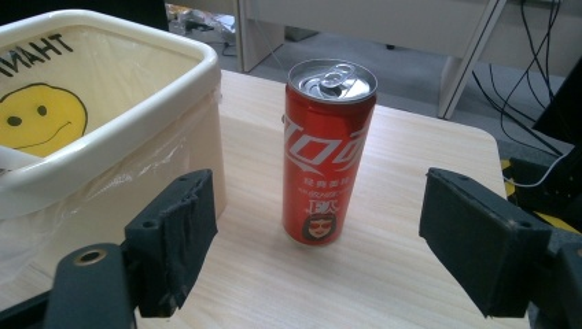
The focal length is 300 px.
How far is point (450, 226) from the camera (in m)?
0.083
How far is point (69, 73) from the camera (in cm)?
25.2
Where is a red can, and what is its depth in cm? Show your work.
Position in the image: (328, 151)
Edges: (285, 148), (361, 156)
Size in pixels = sqrt((361 - 285)^2 + (156 - 148)^2) = 76 px
Physical size: about 5.1 cm
Depth = focal length * physical size / size in pixels = 300 * 5.1 / 76 = 20.1 cm
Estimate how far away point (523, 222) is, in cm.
6.5
